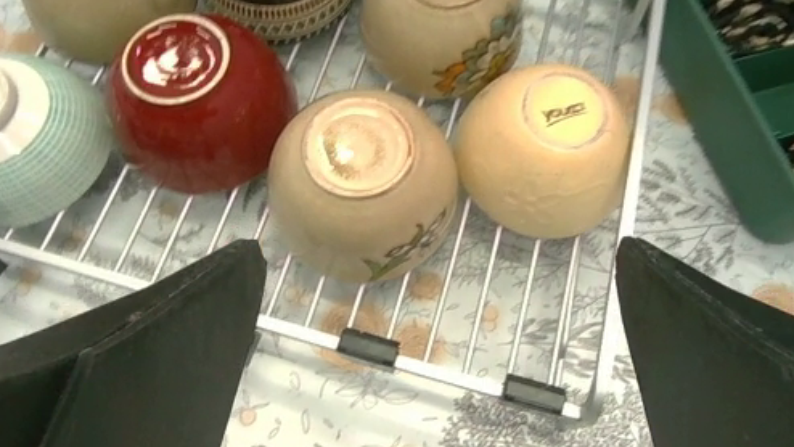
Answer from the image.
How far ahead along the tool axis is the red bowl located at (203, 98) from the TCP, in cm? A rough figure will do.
17
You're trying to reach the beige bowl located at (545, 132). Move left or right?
right
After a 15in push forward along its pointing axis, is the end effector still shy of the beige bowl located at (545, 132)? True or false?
false
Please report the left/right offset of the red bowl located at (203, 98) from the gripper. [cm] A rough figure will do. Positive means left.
13
